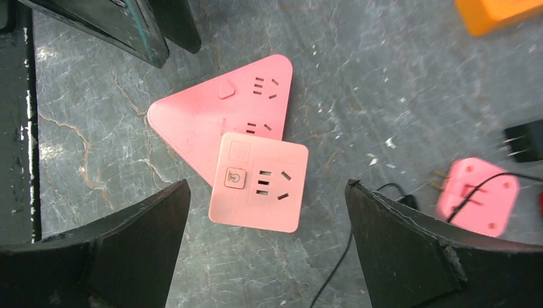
Q: Which is it in the photo: is the small pink adapter at (483, 216) to the left or to the right of the pink socket block at (257, 192)?
1) right 2) left
A: 1
Q: Looking at this photo, which direction (right or left) should the gripper shift to avoid the orange power strip at (487, 15)?
1) left 2) right
A: 1
Q: Which vertical direction in the frame gets the orange power strip at (487, 15) over to the small pink adapter at (483, 216)?
1) up 2) down
A: 2
Q: For the pink socket block at (257, 192) to reach the orange power strip at (487, 15), which vertical direction in the image does it need to move?
1) down 2) up
A: 2
